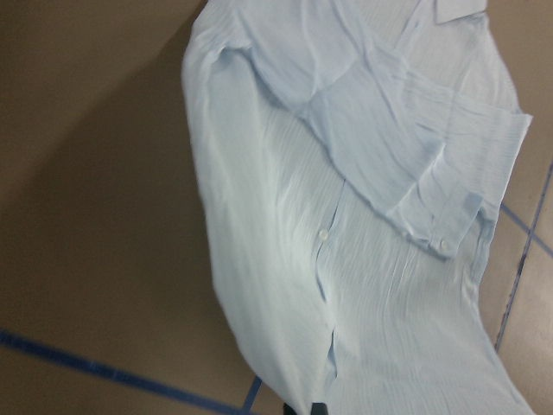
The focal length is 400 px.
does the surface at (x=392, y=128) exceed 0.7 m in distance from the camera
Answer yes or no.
no
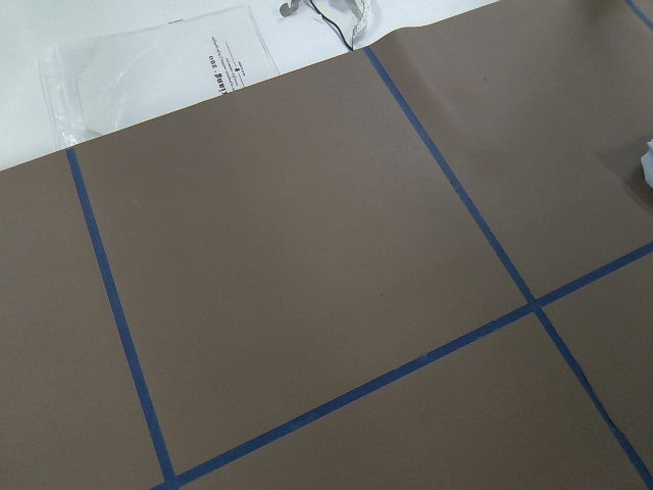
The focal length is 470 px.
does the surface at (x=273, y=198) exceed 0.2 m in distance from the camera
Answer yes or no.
yes
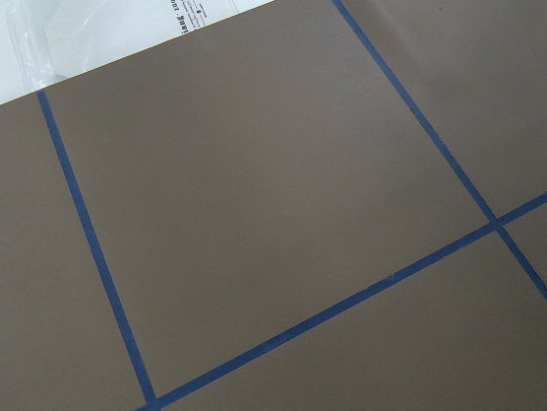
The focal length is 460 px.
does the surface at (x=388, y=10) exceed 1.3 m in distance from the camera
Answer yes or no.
no
